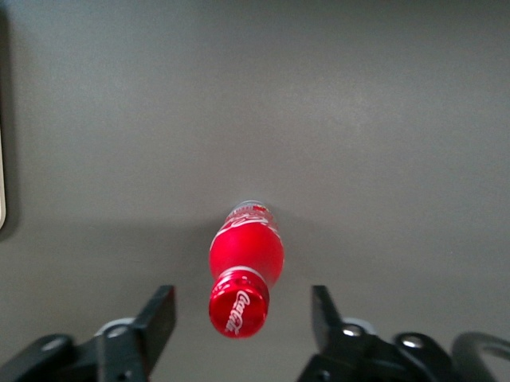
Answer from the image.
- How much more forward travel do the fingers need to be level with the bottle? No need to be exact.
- ~0.04 metres.
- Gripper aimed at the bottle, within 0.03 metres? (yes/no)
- Yes.
